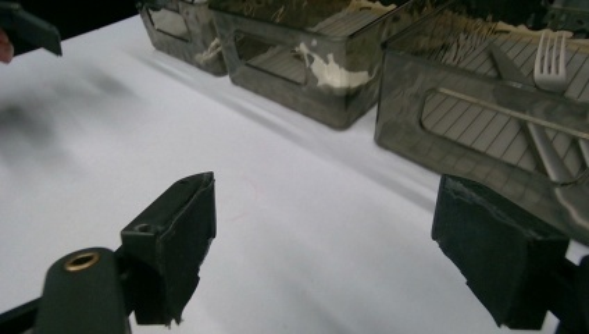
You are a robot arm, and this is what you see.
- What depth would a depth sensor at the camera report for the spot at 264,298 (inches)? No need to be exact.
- 6 inches
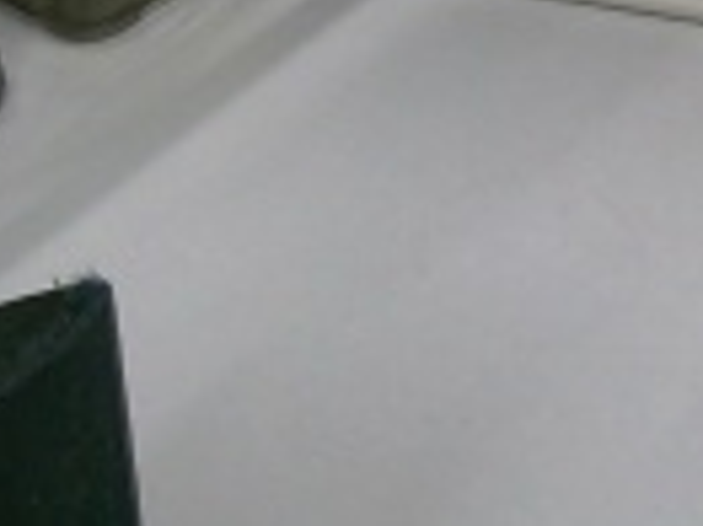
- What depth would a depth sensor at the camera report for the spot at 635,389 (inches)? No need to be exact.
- 7 inches
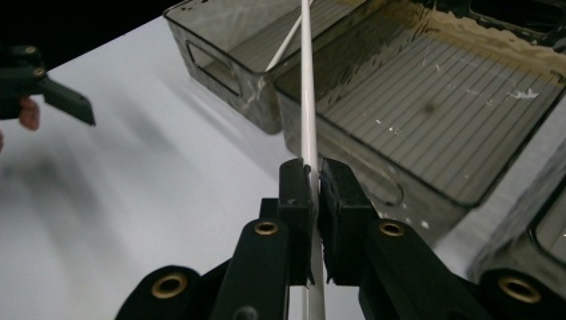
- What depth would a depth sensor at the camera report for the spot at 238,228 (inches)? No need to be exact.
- 9 inches
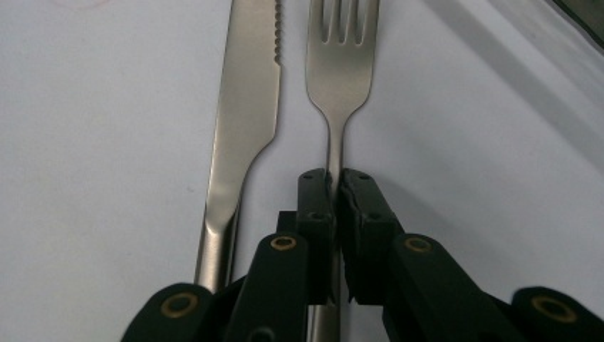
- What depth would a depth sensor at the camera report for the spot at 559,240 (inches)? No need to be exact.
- 4 inches
